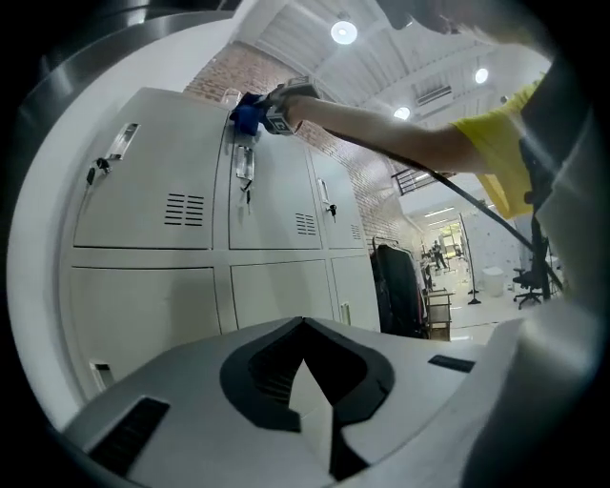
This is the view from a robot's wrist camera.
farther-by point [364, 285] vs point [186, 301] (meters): 0.366
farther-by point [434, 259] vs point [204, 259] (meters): 4.357
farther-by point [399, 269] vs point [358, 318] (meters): 0.744
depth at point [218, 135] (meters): 0.275
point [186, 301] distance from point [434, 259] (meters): 6.877
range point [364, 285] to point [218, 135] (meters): 0.687
